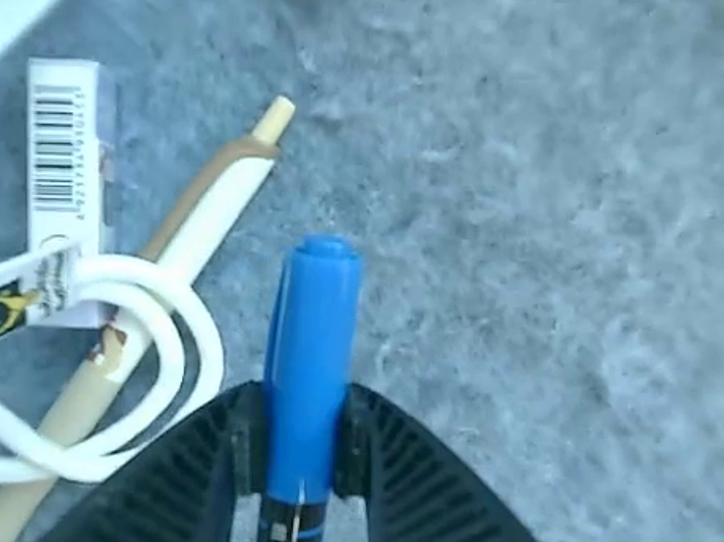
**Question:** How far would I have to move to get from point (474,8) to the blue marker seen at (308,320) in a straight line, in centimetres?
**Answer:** 9.7cm

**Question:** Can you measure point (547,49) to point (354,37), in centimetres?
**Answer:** 4.7cm

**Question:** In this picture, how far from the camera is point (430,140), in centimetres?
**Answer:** 17.5cm

